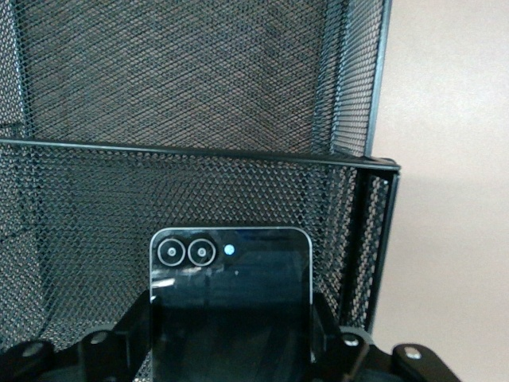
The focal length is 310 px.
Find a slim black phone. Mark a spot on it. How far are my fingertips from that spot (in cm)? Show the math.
Where the fingertips would meet: pixel (236, 304), depth ~ 16.4 cm
Slim black phone: pixel (232, 288), depth ~ 13.7 cm
Forward = object depth - fingertip depth = 13.7 - 16.4 = -2.7 cm
Right of the fingertips ~ 0.0 cm
Down from the fingertips ~ -1.7 cm
Straight-line distance = sqrt(forward**2 + right**2 + down**2) = sqrt((-2.7)**2 + 0.0**2 + (-1.7)**2) = 3.2 cm
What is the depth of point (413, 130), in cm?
26.9
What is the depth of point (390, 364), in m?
0.103
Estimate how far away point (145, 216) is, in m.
0.273
